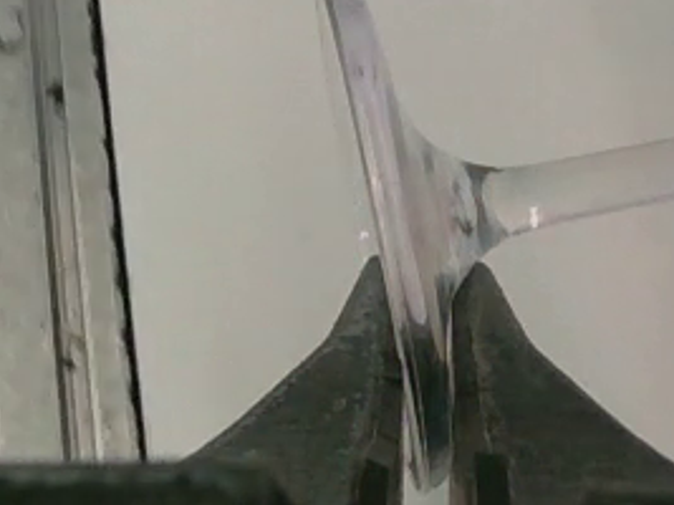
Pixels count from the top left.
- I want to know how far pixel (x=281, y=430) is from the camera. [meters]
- Close to 0.087 meters.
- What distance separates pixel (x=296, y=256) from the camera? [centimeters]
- Estimated at 30.4 centimeters.
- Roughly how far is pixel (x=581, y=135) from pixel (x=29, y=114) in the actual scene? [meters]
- roughly 0.185 meters
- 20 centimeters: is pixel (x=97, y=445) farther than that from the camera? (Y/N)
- Y
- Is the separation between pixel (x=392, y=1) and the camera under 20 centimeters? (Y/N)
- N
